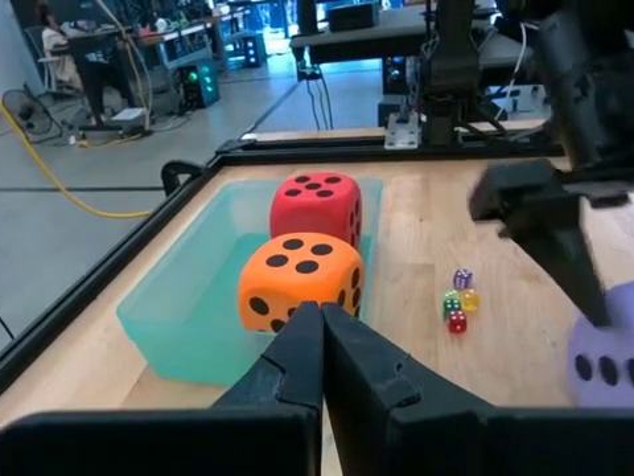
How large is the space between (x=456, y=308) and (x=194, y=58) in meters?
4.708

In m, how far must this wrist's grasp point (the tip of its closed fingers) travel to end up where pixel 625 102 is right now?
0.232

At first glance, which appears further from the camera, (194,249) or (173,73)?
(173,73)

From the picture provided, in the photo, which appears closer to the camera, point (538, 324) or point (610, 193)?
point (610, 193)

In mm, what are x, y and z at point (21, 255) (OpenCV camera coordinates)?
(-1580, 95, 2140)

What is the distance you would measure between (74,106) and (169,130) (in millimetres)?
1356

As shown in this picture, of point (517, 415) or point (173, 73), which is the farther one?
point (173, 73)

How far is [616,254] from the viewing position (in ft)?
1.385

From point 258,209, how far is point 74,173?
323.6 centimetres

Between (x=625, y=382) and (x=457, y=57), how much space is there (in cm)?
47.7

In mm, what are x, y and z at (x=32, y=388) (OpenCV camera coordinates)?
(-237, 125, 332)

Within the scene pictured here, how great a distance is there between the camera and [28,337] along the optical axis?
1.200 feet

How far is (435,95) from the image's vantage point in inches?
25.31

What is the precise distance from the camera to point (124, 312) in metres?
0.315

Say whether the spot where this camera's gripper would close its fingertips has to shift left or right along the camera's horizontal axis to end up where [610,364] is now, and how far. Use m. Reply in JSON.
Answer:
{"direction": "right", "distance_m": 0.160}

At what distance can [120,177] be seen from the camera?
9.710 ft

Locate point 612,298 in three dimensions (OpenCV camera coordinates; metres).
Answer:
(0.166, 0.034, 0.255)

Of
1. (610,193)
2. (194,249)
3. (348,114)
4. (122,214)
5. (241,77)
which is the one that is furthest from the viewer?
(241,77)

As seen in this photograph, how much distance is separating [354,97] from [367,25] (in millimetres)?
2625

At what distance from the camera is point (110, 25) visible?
361.6cm

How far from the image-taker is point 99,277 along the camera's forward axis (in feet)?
1.462

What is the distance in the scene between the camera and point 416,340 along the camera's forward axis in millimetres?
348

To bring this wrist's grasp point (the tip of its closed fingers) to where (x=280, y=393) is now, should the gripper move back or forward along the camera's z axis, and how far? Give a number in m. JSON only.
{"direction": "back", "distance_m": 0.048}

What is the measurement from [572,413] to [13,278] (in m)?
2.444

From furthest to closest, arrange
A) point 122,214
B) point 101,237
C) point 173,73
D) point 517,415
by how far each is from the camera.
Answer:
1. point 173,73
2. point 122,214
3. point 101,237
4. point 517,415

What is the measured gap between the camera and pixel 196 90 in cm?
421.4

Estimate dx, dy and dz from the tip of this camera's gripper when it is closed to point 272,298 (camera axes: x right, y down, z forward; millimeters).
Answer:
(-32, 22, 186)
